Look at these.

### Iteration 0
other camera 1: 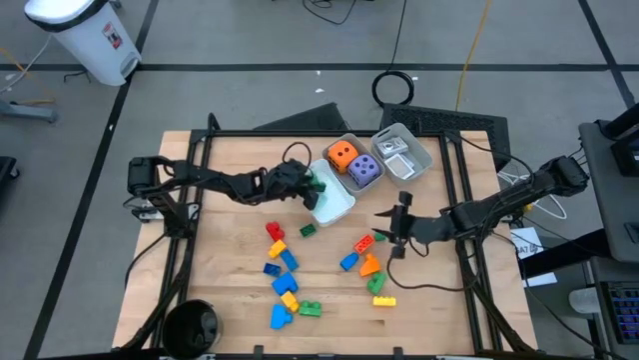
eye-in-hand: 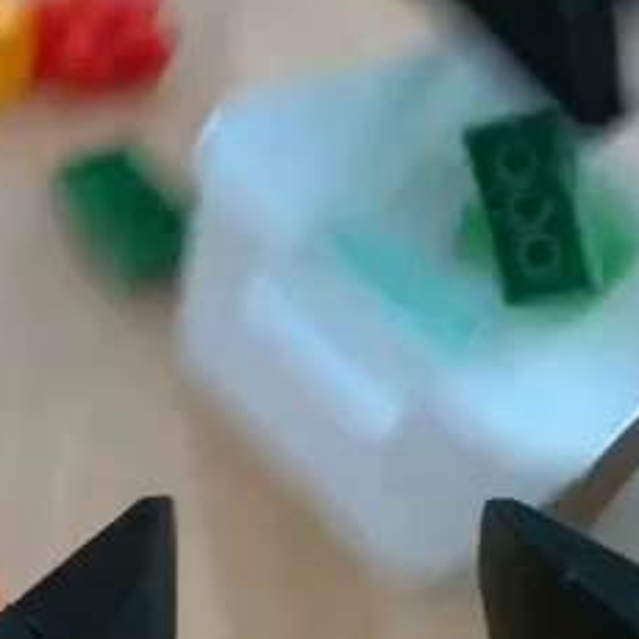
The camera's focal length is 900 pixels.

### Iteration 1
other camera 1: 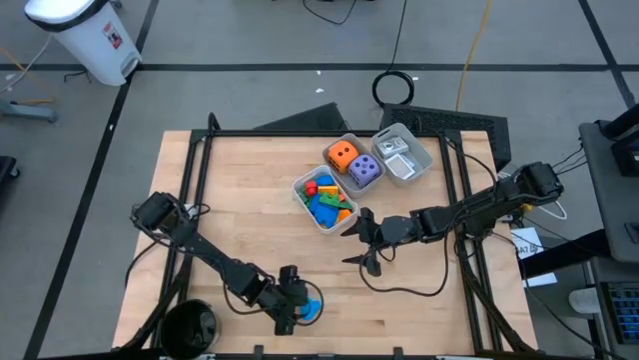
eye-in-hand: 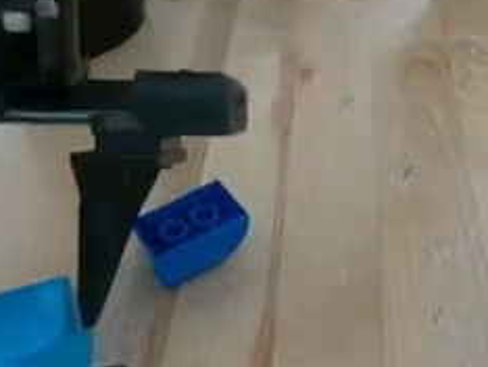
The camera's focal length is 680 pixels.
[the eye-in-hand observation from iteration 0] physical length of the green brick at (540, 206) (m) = 0.061
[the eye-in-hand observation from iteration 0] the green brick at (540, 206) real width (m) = 0.029
